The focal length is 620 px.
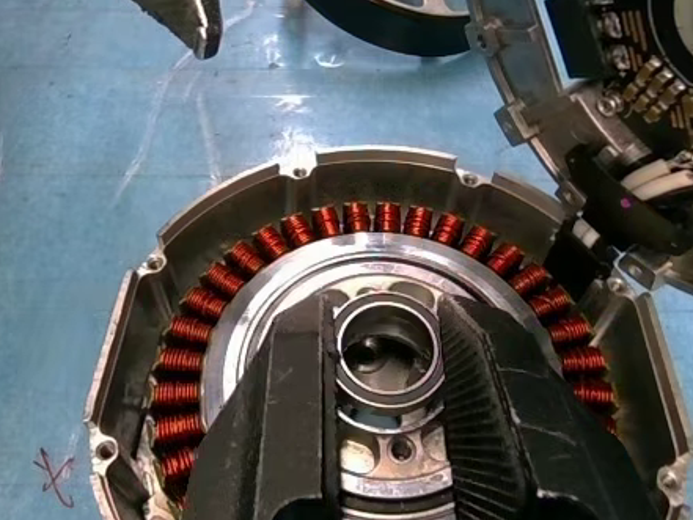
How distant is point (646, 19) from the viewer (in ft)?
0.29

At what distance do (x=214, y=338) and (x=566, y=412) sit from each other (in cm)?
5.6

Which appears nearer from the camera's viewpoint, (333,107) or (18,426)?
(18,426)

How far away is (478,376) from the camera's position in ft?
0.25

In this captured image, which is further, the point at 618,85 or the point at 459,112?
the point at 459,112

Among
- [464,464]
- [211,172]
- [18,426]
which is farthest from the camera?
[211,172]

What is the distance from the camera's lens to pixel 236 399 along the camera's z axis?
0.07 metres

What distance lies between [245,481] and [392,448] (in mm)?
33

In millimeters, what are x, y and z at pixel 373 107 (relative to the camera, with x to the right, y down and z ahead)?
(8, -46, 189)

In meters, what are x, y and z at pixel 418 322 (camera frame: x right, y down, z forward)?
(0.012, 0.010, 0.101)

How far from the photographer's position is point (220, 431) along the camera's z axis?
69mm

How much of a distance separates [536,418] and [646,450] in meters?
0.05

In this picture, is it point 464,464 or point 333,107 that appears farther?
point 333,107

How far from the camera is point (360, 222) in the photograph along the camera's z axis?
0.12 m

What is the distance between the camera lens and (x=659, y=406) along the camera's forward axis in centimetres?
10.2

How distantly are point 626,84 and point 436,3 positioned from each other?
0.11 m

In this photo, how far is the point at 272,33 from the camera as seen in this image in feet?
0.68

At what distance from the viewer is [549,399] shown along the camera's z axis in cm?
7.0

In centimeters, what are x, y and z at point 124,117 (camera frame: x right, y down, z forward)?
(-6.6, -4.3, 18.1)

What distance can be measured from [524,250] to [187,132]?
10.3 centimetres

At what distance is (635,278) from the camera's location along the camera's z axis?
0.11 meters

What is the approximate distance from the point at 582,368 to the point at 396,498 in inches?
1.59

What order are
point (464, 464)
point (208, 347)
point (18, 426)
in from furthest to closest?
point (18, 426)
point (208, 347)
point (464, 464)
